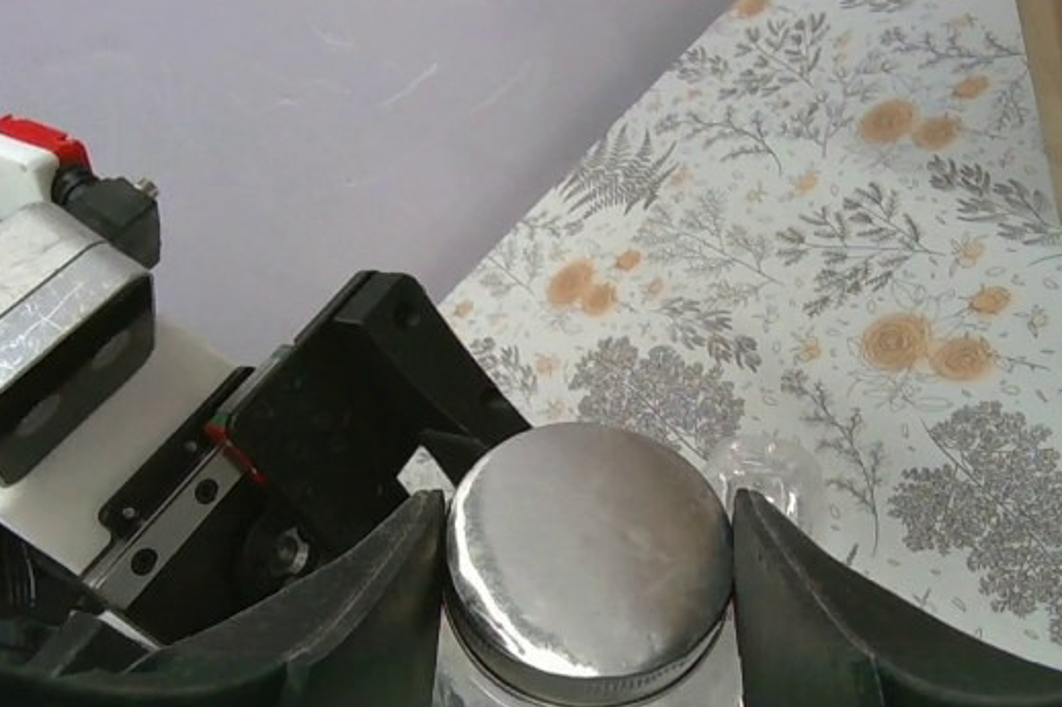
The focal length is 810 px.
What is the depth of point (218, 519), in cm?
19.1
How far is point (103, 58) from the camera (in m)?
0.550
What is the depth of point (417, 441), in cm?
22.7
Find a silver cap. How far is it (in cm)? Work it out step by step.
Pixel: (589, 552)
Edge pixels: (450, 566), (730, 566)
Size in the image = 730 - 450 = 280 px
Actual size ≈ 4.9 cm
Depth = focal length × actual size / size in the image = 810 × 4.9 / 280 = 14.2 cm
